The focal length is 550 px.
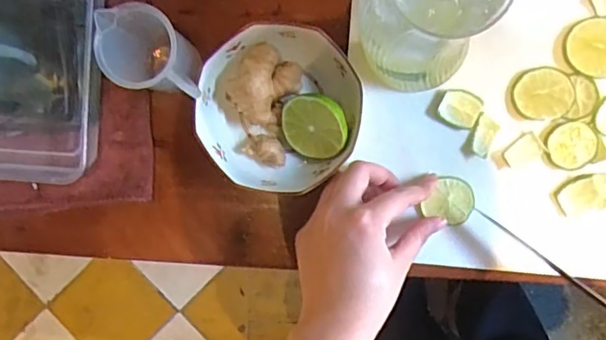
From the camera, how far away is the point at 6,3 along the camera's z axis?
14.53 inches

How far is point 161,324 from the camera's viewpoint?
1252 millimetres

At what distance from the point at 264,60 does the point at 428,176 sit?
0.147 m

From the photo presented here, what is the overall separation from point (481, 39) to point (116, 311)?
108.4 cm

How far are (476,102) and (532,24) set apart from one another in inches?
2.78

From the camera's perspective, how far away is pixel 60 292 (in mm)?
1230

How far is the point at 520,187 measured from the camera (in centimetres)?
40.6

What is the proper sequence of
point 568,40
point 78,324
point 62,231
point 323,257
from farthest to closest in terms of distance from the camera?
point 78,324 > point 62,231 > point 568,40 > point 323,257

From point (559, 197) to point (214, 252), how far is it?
0.867 feet

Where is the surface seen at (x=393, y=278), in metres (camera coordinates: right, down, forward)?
(0.060, 0.072, 0.364)

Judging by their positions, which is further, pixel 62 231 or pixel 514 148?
pixel 62 231

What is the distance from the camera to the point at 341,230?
35.7 cm

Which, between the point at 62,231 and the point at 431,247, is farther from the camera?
the point at 62,231

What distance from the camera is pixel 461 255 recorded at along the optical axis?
41.1 cm

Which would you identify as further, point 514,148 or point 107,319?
point 107,319

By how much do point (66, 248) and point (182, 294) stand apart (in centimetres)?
75.7

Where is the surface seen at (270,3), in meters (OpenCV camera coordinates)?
(-0.025, -0.129, 0.428)

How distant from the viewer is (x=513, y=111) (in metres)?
0.403

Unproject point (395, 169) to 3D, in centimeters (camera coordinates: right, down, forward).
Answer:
(6.9, 0.0, 41.6)

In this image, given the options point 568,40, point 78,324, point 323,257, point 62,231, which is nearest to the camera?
point 323,257

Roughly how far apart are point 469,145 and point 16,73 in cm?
32.1

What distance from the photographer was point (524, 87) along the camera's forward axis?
1.316 ft

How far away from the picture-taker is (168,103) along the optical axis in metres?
0.433
